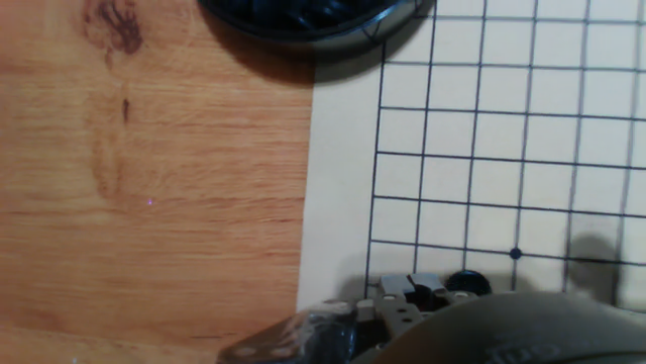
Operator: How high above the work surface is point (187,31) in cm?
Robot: 0.0
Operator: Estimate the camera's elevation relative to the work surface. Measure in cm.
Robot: 23.5
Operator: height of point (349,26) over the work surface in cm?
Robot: 4.7
